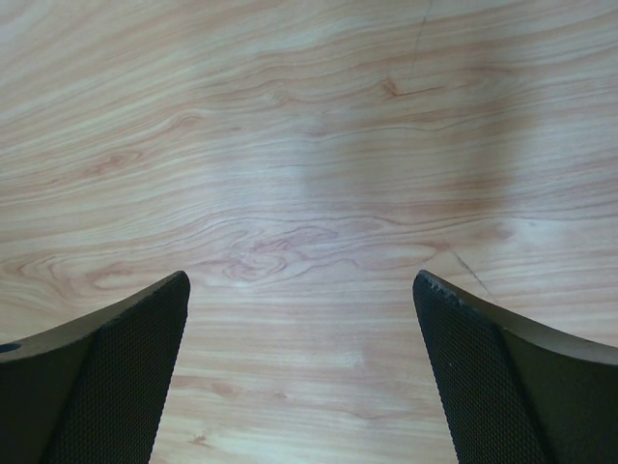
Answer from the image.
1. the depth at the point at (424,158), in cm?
It's about 17.2 cm away.
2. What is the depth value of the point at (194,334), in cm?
That's 27.0 cm.
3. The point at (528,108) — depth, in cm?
It's about 15.1 cm away.
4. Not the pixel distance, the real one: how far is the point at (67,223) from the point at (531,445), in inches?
Best guess: 11.9 in.
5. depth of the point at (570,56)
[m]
0.140 m from the camera.
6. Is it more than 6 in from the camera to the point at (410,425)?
yes
